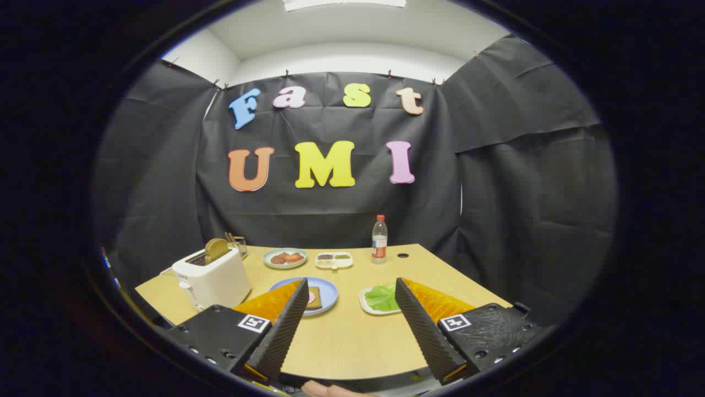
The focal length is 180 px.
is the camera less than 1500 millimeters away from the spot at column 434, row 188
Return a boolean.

true

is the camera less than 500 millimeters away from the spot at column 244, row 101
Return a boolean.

false

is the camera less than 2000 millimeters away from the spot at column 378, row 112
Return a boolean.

true

